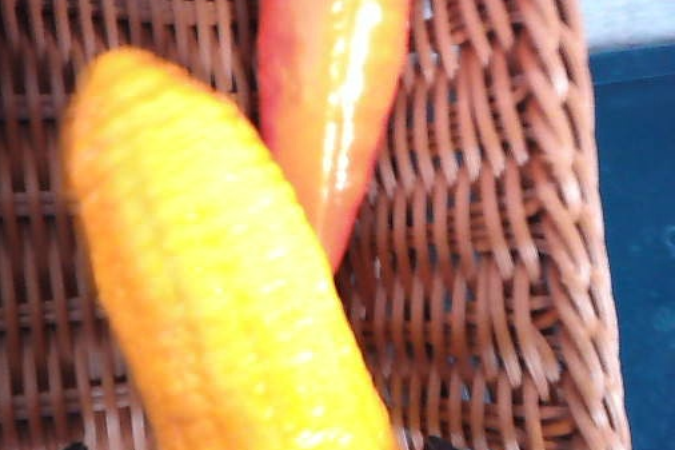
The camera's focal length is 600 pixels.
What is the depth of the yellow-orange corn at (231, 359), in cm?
11.8
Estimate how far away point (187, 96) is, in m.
0.114
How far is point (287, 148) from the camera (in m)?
0.133
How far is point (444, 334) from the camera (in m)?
0.140
